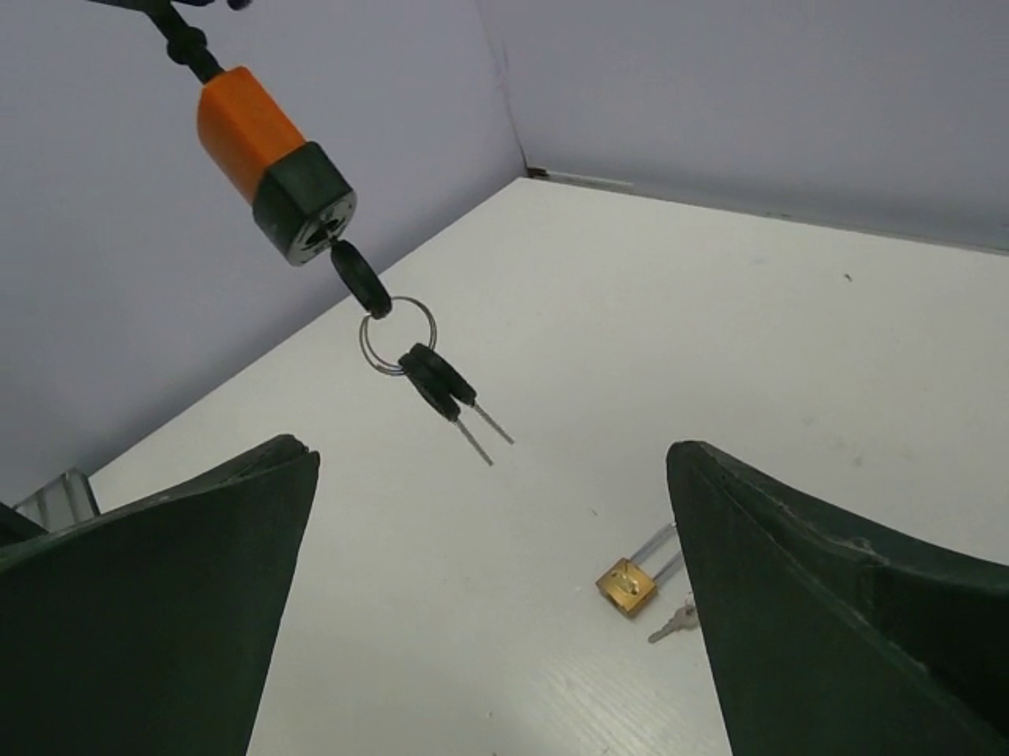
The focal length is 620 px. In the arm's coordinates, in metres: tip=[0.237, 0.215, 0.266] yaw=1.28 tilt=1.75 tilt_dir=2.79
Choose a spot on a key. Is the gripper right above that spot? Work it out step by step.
Key: at (426, 381)
Going straight down, the gripper lands: below the image
Error right in the image ≈ -0.025 m
Error up in the image ≈ 0.044 m
Image right, in the arm's axes = (cos(yaw), sin(yaw)) = (cos(1.28), sin(1.28)) = (0.287, 0.958)
Image up, in the arm's axes = (-sin(yaw), cos(yaw)) = (-0.958, 0.287)
Move = error right × image right + error up × image up = -0.025 × (0.287, 0.958) + 0.044 × (-0.958, 0.287) = (-0.049, -0.011) m
Goal = tip + move = (0.237, 0.215) + (-0.049, -0.011) = (0.188, 0.204) m
Length of the move = √((-0.049)² + (-0.011)²) = 0.050 m
Lined up (within 0.02 m)? 0.050 ≥ 0.02, so no
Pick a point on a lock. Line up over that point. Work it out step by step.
Lock: at (625, 583)
Going straight down, the gripper lands: below the image
Error right in the image ≈ 0.002 m
Error up in the image ≈ 0.114 m
Image right, in the arm's axes = (cos(yaw), sin(yaw)) = (cos(1.28), sin(1.28)) = (0.287, 0.958)
Image up, in the arm's axes = (-sin(yaw), cos(yaw)) = (-0.958, 0.287)
Move = error right × image right + error up × image up = 0.002 × (0.287, 0.958) + 0.114 × (-0.958, 0.287) = (-0.109, 0.035) m
Goal = tip + move = (0.237, 0.215) + (-0.109, 0.035) = (0.128, 0.250) m
Length of the move = √((-0.109)² + 0.035²) = 0.114 m
Lined up before the move (within 0.02 m)? 0.114 ≥ 0.02, so no
